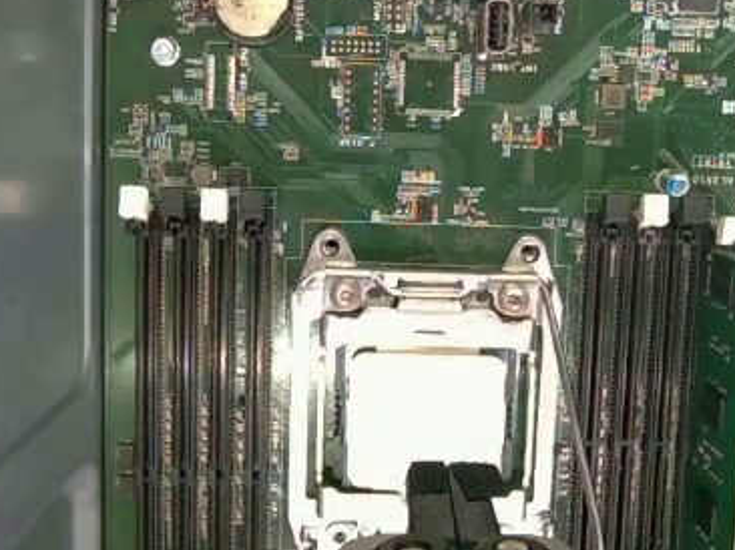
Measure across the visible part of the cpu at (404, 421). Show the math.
True size ≈ 4.5 cm
Opposite edges: (342, 421), (505, 421)
Size in the image = 505 − 342 = 163 px
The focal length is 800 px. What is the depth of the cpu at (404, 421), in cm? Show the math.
Distance = focal length × true size ÷ size in the image = 800 × 4.5 ÷ 163 = 22.1 cm
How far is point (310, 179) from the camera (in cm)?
22.3
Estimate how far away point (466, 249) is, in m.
0.227
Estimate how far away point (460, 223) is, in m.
0.226
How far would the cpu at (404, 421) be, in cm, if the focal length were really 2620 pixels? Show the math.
Distance = focal length × true size ÷ size in the image = 2620 × 4.5 ÷ 163 = 72.3 cm
